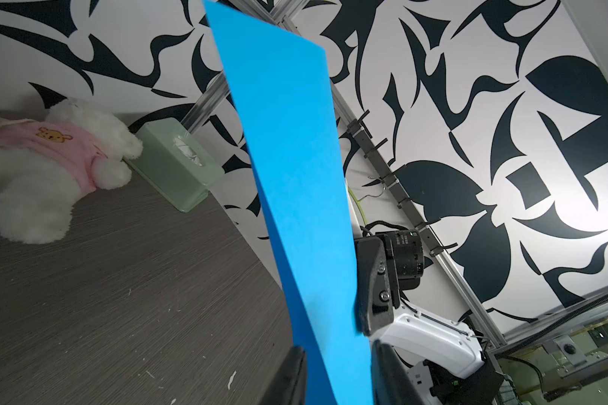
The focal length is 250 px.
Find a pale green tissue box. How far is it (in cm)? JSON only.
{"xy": [175, 165], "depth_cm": 59.1}
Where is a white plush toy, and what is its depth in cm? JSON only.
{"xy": [40, 165], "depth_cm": 36.2}
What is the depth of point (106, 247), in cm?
46.0
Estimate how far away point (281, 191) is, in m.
0.095
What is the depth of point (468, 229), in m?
0.675
